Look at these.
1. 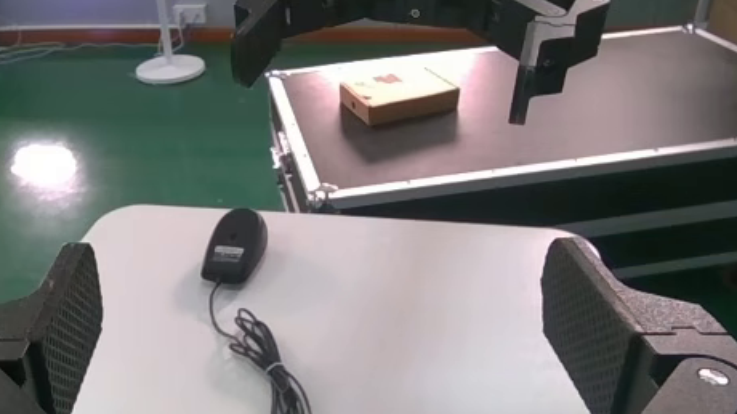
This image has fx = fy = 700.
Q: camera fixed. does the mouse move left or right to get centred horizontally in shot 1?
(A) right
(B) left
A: A
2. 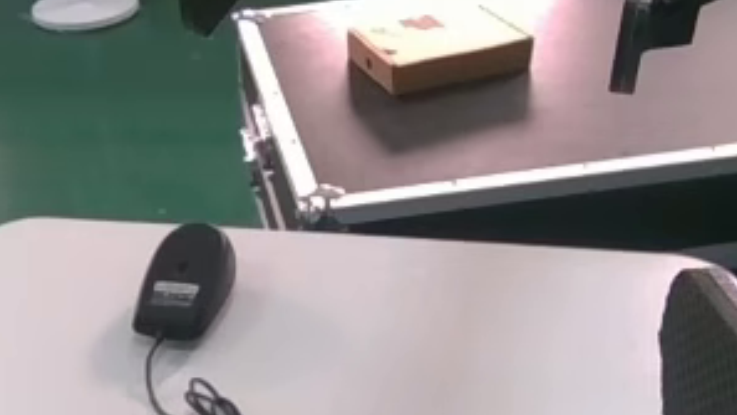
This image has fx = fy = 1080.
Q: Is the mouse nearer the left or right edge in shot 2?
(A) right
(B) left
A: B
